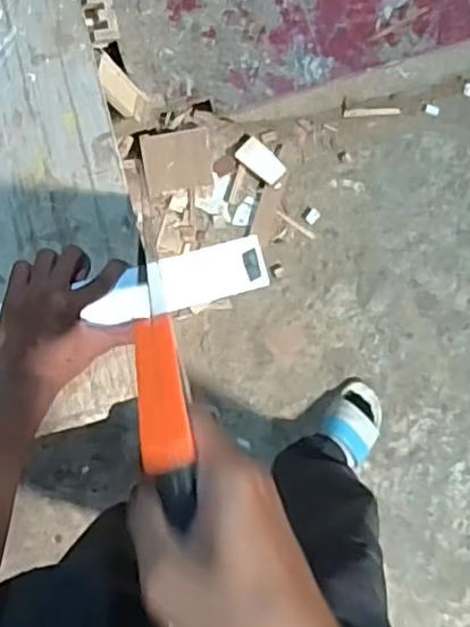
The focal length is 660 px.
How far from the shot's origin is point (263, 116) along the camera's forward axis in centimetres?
119.8

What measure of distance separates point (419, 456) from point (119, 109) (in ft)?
2.826

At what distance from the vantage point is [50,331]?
0.560 meters

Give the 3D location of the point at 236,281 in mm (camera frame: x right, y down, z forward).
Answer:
(1, -31, 607)

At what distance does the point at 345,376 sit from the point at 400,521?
11.20 inches

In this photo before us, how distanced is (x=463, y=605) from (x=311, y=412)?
17.74 inches

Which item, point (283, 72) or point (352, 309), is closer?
point (283, 72)

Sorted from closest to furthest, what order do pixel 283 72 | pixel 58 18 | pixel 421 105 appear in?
pixel 58 18 → pixel 283 72 → pixel 421 105

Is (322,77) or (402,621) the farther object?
(402,621)

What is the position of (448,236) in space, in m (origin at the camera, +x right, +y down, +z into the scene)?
(0.417, -0.154, 1.321)

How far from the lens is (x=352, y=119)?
4.230ft

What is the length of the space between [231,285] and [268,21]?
77.5 cm

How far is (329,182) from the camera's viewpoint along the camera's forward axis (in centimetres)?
130.8

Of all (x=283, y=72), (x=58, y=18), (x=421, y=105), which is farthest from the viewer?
(x=421, y=105)

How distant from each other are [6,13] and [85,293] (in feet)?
0.951

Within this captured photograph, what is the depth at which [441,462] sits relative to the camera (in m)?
1.335

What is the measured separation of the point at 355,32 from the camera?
118.1cm

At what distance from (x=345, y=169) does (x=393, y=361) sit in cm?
38.7

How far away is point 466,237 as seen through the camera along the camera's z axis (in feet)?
4.334

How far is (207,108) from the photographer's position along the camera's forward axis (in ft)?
3.960

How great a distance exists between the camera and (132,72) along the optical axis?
1.180 m

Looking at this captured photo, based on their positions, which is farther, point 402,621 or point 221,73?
point 402,621

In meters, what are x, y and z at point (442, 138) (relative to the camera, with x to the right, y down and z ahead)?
(0.409, -0.350, 1.314)
